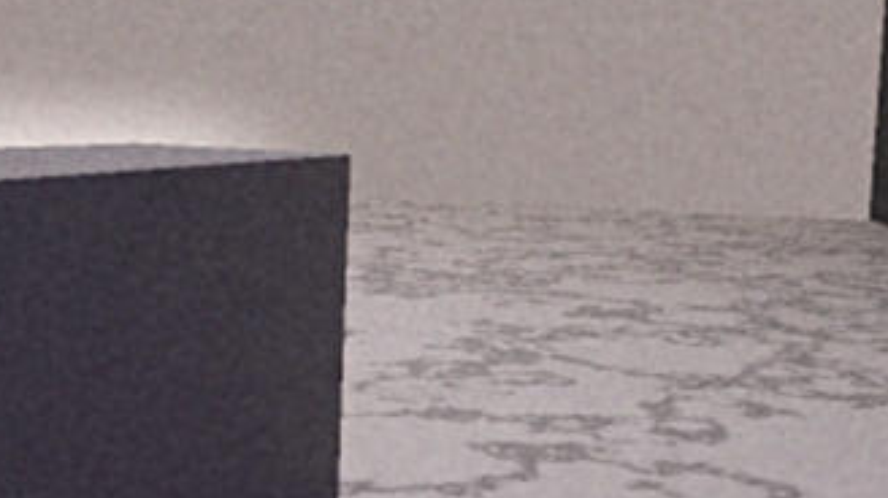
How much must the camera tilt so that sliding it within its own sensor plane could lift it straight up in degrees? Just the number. 6
